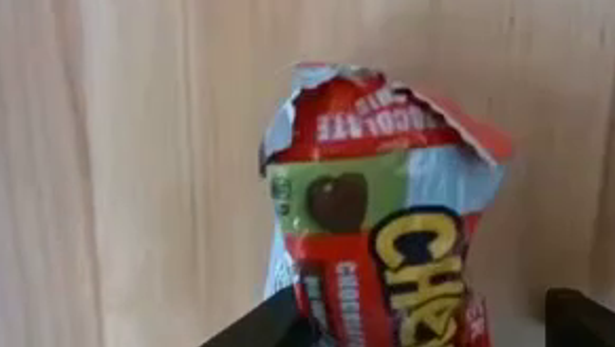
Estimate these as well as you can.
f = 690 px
What's the range from the camera to pixel x=199, y=195, in metres? Round it. Answer: 0.13
How far is pixel x=487, y=278 from pixel x=24, y=295, in metres? Round it. Answer: 0.09
If I'm looking through this camera, how far away is pixel x=254, y=259, in metres? Round it. Answer: 0.13
Camera distance of pixel x=24, y=295, in metres? Round it. Answer: 0.14
What's the range from the camera to pixel x=594, y=157, in metres? Round it. Answer: 0.11
Where along the depth axis is pixel x=148, y=267, counting from the camera, in metres? Round it. Answer: 0.13
